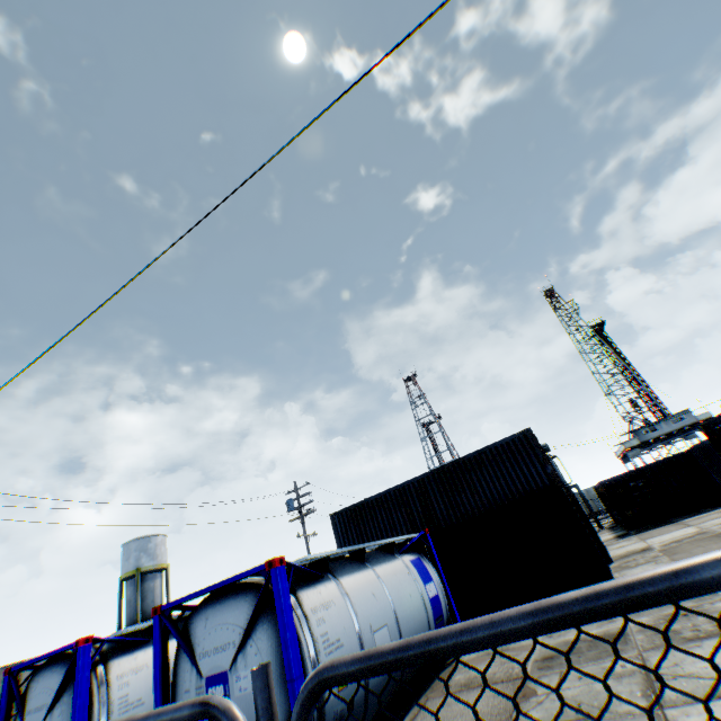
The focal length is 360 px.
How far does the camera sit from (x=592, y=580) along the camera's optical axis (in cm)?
1139

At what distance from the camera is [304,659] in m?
5.18

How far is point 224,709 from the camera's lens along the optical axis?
123 cm

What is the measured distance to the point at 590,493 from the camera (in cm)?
4584

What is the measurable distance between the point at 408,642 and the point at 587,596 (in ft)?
1.63

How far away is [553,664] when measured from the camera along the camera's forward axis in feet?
22.2

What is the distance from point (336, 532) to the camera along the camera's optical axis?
20.7 meters

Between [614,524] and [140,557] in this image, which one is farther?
[140,557]

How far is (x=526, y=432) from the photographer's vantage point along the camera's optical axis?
17438 mm

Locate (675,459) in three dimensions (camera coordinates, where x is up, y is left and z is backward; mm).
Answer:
(-5947, -18997, -21750)

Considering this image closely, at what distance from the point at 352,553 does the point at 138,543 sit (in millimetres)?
39208

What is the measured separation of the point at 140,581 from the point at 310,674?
4529cm

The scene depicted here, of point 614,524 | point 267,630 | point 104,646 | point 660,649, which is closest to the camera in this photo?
point 267,630

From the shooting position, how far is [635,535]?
62.2 feet

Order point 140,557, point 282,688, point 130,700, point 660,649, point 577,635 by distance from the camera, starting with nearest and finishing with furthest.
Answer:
point 577,635
point 282,688
point 660,649
point 130,700
point 140,557

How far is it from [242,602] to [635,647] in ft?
22.2

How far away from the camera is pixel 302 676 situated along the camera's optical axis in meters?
4.96

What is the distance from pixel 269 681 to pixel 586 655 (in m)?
8.28

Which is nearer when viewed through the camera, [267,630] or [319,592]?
[267,630]

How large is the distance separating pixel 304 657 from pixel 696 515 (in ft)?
74.6

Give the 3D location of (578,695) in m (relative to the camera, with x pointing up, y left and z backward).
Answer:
(-4.98, -3.24, -5.35)

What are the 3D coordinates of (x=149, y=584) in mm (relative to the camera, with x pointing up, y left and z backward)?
(-22254, 21021, -35875)

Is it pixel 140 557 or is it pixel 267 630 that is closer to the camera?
pixel 267 630
